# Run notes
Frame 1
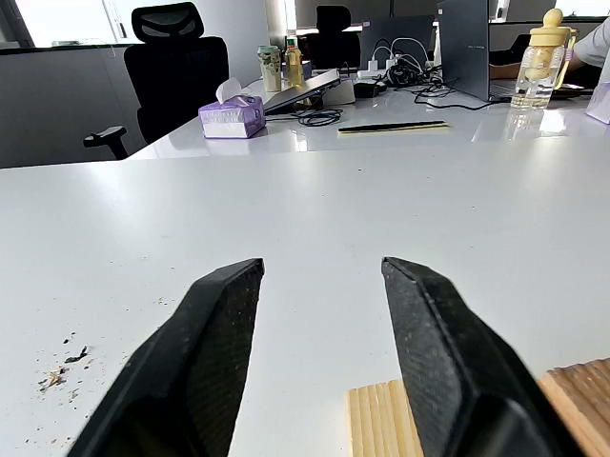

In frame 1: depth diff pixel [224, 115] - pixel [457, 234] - 32.9 centimeters
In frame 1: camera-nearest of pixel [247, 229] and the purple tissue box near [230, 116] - pixel [247, 229]
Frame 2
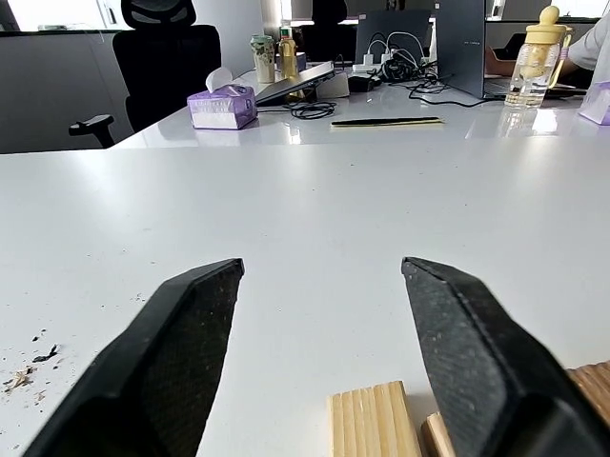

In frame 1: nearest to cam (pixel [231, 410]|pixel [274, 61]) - pixel [231, 410]
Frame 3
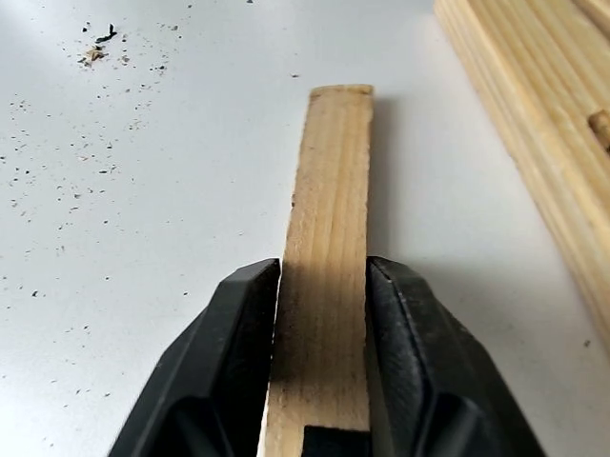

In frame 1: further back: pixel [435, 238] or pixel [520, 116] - pixel [520, 116]
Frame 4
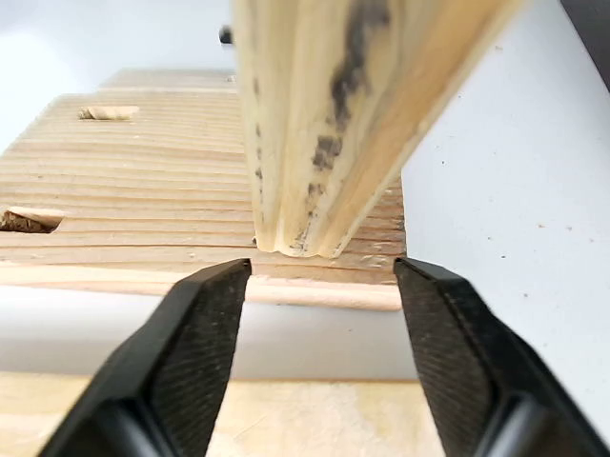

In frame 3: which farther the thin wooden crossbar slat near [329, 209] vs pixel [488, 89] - pixel [488, 89]
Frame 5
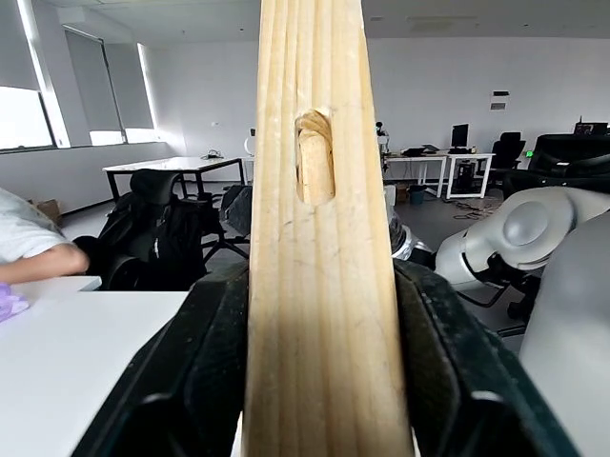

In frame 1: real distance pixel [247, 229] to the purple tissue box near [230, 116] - 40.2 centimeters
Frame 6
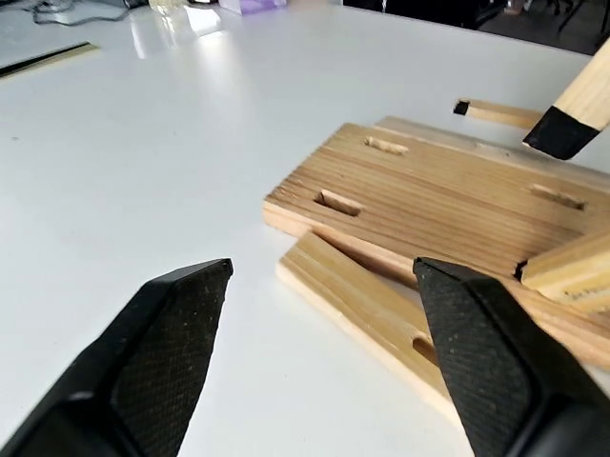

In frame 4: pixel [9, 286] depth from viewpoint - 15.6 centimeters
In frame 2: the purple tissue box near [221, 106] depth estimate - 60.7 centimeters
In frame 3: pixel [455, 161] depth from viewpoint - 12.2 centimeters
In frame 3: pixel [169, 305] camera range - 10.8 centimeters
